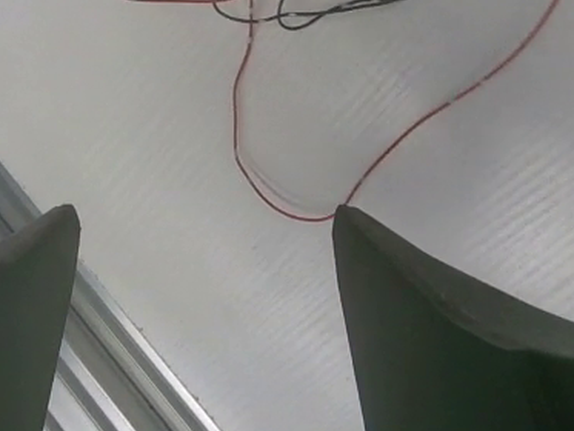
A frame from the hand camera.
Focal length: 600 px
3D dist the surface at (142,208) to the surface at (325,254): 0.097 m
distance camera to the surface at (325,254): 0.290 m
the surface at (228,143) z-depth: 0.291 m
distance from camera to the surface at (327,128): 0.280 m
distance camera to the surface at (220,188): 0.296 m
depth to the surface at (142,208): 0.307 m
